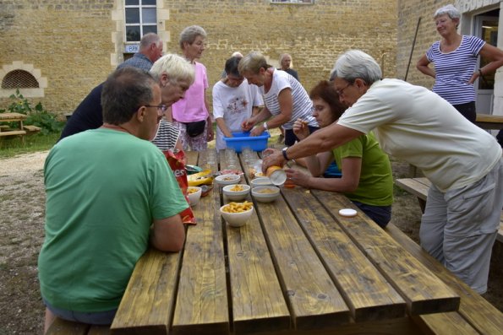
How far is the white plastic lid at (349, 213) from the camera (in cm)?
233.4
